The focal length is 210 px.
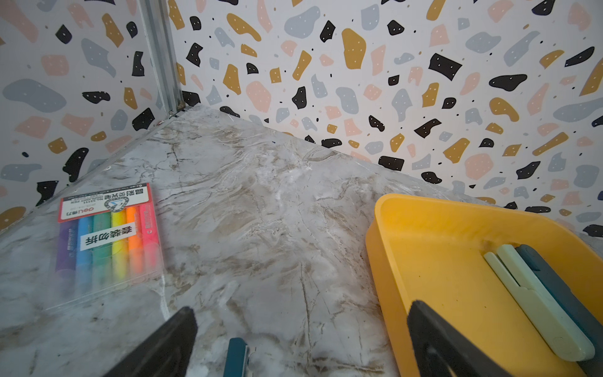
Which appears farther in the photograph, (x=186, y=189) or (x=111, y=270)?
(x=186, y=189)

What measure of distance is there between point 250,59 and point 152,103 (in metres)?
0.23

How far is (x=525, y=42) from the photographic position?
31.5cm

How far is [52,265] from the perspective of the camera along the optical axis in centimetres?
21.9

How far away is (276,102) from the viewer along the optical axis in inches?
17.79

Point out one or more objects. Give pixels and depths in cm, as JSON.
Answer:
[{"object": "rainbow pen packet", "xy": [107, 235], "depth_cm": 23.7}]

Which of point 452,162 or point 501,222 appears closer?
point 501,222

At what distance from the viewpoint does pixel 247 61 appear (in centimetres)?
41.4

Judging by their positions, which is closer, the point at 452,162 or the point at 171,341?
the point at 171,341

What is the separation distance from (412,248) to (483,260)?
126 mm

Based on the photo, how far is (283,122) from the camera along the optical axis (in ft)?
1.56

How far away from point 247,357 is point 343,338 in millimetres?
104

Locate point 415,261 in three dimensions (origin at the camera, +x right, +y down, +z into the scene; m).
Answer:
(0.174, 0.090, 0.311)

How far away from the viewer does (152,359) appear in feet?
0.22

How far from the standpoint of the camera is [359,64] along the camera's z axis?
0.38 meters

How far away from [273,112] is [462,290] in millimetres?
445

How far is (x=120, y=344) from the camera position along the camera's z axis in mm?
192

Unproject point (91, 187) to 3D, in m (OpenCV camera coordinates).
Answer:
(-0.284, -0.012, 0.290)
